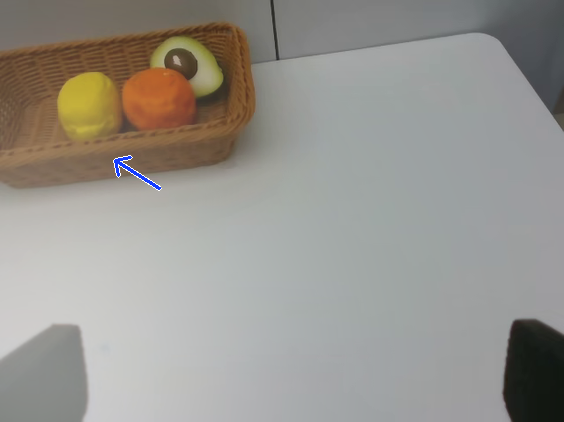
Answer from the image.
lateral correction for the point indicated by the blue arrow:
left
